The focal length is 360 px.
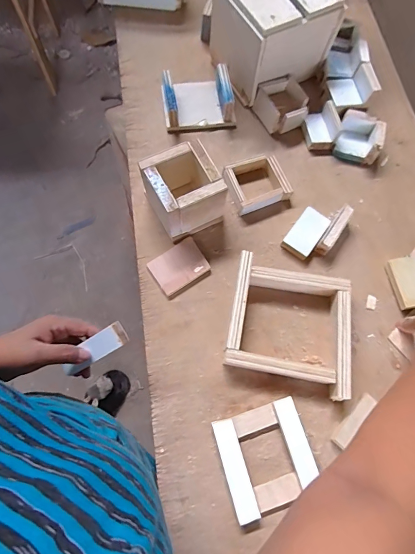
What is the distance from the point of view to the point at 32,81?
1512 millimetres

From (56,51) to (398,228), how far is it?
1726 mm

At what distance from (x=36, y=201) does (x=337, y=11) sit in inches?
48.84

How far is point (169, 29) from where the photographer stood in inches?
27.22

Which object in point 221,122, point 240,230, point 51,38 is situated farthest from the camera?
point 51,38

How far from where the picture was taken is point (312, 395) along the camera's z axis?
0.479 meters

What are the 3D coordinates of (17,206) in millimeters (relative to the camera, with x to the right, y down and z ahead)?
(-750, -279, 1407)

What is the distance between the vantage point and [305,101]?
1.954 ft

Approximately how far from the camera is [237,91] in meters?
0.631

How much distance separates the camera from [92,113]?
1559 millimetres

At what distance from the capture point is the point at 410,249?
0.551 meters

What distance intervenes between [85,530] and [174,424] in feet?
0.789

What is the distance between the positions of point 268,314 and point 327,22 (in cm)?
46.0

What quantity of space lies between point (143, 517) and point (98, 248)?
1.194 m

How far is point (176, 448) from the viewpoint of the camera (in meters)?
0.451

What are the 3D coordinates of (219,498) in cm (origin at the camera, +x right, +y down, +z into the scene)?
(1.5, 26.9, 43.4)

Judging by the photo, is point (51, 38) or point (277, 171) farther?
point (51, 38)

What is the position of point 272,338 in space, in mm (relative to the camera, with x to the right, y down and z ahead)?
(93, 87, 504)

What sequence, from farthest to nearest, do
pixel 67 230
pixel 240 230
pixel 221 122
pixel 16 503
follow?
pixel 67 230 > pixel 221 122 > pixel 240 230 > pixel 16 503

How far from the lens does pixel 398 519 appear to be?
0.239 meters

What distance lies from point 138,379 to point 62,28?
5.409 ft

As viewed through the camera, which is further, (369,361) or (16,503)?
(369,361)

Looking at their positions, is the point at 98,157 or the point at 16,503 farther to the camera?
the point at 98,157
